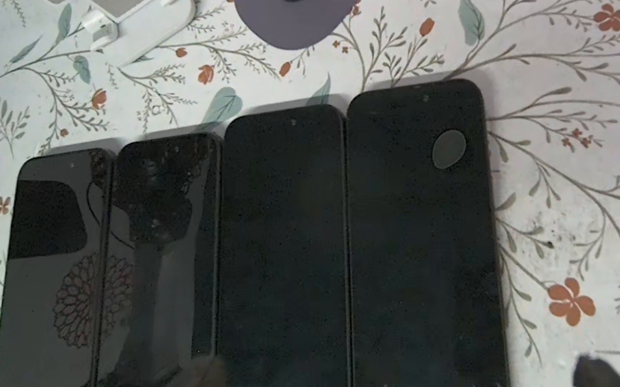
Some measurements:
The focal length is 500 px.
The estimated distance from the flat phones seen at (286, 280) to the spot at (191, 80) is 0.131m.
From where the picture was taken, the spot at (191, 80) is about 0.316m away.
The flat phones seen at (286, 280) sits 0.266m from the camera.
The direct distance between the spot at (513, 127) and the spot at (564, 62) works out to 0.039m.
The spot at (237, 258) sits 0.279m from the camera.
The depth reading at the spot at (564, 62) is 0.221m.
